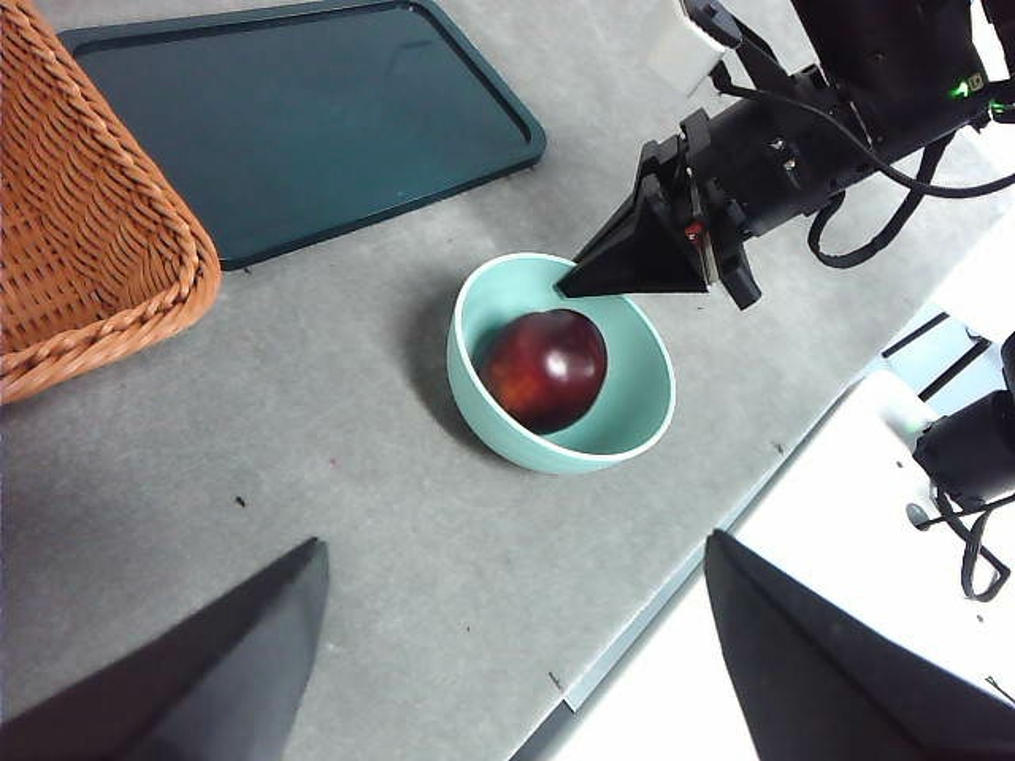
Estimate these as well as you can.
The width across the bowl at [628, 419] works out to 11.6 centimetres.
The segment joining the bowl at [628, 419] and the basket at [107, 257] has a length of 25.0 centimetres.
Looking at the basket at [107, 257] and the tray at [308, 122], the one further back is the tray.
